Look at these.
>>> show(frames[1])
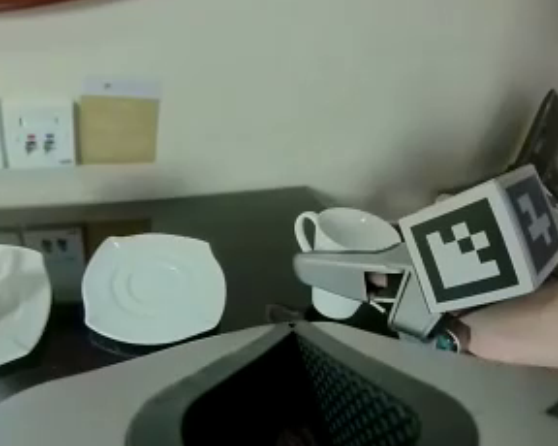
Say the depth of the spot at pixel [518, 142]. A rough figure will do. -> 133cm
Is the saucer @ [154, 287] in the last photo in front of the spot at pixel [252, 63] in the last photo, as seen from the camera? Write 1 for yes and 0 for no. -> 1
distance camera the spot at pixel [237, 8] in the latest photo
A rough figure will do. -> 33cm
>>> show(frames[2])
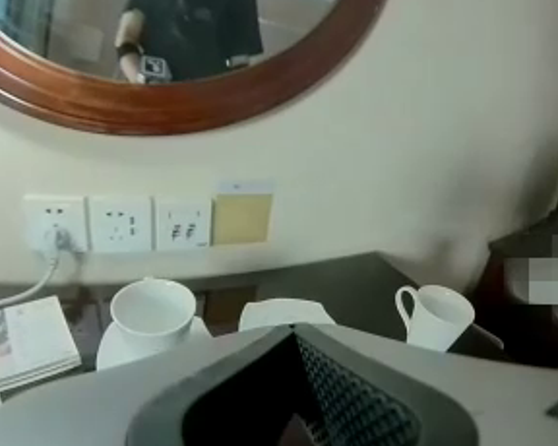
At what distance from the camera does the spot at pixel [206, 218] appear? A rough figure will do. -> 47cm
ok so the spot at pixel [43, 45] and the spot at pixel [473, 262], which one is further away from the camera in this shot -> The spot at pixel [473, 262]
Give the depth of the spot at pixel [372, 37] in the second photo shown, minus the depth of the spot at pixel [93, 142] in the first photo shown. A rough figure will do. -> 11cm
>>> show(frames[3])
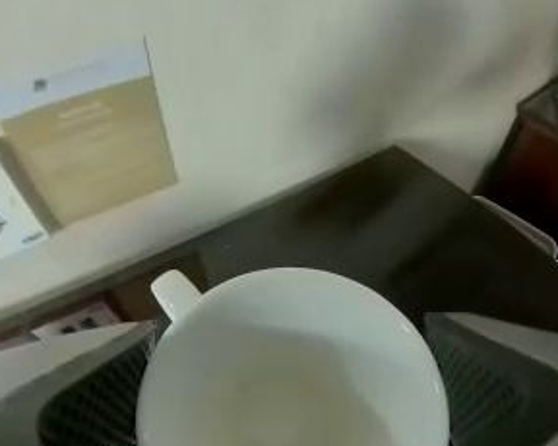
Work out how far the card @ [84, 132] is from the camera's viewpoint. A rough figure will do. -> 17cm
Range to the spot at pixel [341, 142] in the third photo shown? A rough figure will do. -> 33cm
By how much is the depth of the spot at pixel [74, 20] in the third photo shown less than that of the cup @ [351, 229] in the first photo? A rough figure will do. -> 18cm
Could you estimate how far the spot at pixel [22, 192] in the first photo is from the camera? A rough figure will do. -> 32cm
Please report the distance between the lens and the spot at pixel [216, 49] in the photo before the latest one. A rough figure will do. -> 35cm
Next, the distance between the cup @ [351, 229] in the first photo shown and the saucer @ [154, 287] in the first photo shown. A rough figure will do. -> 21cm
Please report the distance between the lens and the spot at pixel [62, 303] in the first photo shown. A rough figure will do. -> 25cm
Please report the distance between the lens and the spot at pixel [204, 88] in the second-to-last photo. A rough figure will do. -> 37cm
